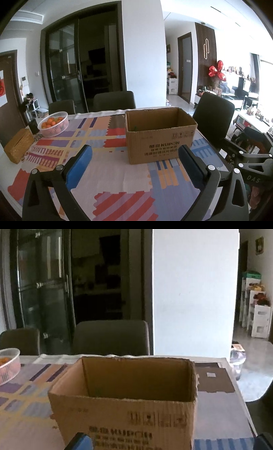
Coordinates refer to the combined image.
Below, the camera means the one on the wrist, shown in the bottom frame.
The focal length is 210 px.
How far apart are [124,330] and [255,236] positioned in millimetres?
4275

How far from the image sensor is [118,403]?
272 mm

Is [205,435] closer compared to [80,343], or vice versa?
[205,435]

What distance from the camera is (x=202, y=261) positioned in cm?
132.6

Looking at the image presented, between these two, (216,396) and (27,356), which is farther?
(27,356)

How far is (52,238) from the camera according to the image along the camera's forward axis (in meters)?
1.64

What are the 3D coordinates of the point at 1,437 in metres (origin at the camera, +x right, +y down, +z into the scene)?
(-0.353, 0.220, 0.400)

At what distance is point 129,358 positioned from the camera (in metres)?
0.41

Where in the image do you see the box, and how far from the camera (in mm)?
(129,411), 273 mm

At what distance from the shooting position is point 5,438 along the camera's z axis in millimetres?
397

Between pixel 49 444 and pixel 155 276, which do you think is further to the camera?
pixel 155 276

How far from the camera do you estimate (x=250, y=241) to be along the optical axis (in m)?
3.91

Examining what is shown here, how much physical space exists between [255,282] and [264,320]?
934 millimetres

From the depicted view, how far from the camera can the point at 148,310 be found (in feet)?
4.99

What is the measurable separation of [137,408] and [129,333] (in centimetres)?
67.5

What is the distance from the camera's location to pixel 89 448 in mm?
100

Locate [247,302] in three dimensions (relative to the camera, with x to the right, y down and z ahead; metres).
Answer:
(2.099, -0.793, 3.593)

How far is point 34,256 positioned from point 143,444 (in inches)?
80.04
